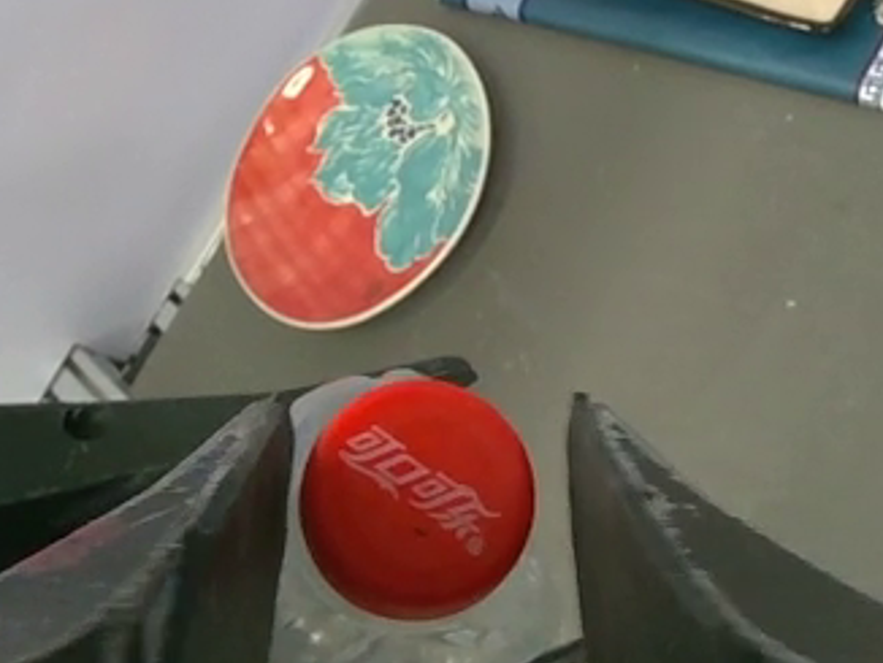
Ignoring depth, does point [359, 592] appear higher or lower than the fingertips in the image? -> Lower.
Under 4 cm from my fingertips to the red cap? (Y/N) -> Y.
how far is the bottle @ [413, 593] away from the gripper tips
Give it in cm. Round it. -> Approximately 3 cm.
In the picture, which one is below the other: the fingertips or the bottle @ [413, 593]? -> The bottle @ [413, 593].
